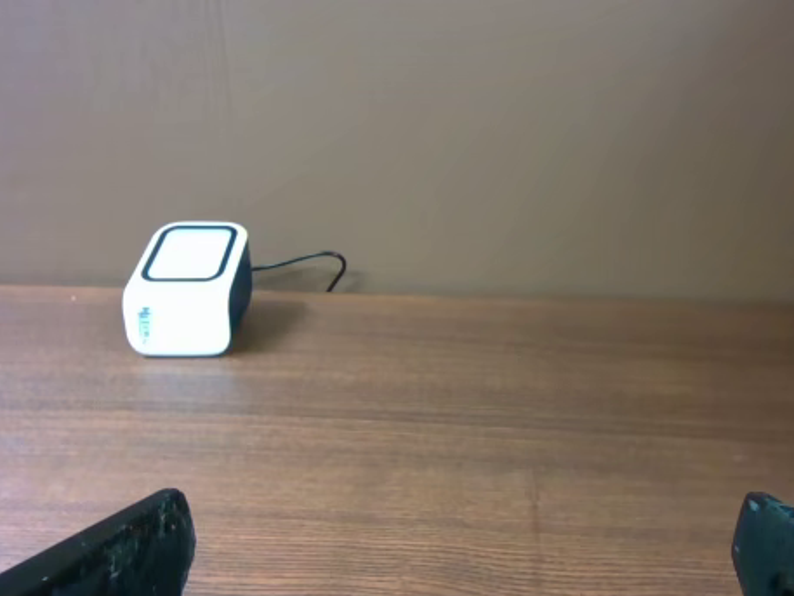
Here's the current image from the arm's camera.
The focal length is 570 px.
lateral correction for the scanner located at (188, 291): left
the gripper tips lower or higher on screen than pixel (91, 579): higher
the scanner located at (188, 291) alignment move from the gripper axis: left: 235 millimetres, then down: 111 millimetres
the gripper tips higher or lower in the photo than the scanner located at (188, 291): lower
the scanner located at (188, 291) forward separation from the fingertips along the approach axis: 365 millimetres
